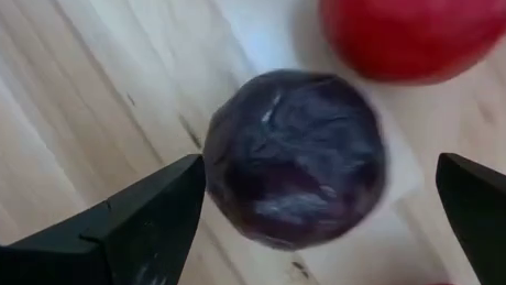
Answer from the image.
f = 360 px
If the camera pans steadily, which direction, left or right, makes the red tomato located at (414,23) drop out of view soonest?

left

A bar sliding in from the left side of the image would reach which one last, the red tomato located at (414,23) or the dark purple round cabbage?

the red tomato

In image coordinates where y increases downward, which object has the smaller y value: the dark purple round cabbage or the red tomato located at (414,23)?

the red tomato

